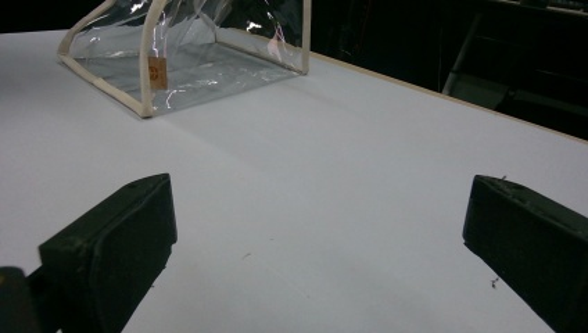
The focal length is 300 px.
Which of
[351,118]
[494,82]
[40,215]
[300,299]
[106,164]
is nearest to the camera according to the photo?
[300,299]

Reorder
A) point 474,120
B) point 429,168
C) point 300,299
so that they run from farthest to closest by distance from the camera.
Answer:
point 474,120 > point 429,168 > point 300,299

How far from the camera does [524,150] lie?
330mm

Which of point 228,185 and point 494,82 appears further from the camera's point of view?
point 494,82

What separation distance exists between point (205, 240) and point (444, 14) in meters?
1.22

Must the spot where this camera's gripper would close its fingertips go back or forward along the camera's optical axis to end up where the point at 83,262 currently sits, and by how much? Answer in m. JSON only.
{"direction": "back", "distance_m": 0.060}

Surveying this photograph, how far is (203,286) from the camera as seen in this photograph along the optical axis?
0.505 ft

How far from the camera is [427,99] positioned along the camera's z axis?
1.415 ft

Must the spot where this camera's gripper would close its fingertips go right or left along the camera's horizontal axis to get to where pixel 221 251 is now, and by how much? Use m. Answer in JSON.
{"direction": "left", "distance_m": 0.050}

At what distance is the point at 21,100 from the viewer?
291 mm

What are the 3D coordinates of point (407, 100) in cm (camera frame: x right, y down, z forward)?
(15.8, -9.1, 41.8)

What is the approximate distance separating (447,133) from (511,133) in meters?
0.09

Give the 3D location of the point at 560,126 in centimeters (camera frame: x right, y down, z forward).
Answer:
(81.9, -12.0, 91.6)

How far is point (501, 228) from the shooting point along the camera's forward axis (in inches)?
3.03

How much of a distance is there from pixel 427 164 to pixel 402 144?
1.44 inches

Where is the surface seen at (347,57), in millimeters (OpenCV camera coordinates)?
(260, -525, 1455)

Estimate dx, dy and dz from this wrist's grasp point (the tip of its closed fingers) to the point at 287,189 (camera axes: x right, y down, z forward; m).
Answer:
(-0.013, 0.011, 0.115)

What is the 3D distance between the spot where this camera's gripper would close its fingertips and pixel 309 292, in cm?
7.5

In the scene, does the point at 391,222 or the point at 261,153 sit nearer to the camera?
the point at 391,222

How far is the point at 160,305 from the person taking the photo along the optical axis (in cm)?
14.3

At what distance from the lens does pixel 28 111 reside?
27.5cm

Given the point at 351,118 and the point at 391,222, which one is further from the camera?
the point at 351,118

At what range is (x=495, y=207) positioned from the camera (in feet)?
0.26

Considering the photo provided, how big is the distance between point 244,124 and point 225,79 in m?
0.13

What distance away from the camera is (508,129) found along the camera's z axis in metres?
0.37

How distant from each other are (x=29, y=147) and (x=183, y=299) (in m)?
0.19

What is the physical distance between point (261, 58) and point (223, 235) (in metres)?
0.38
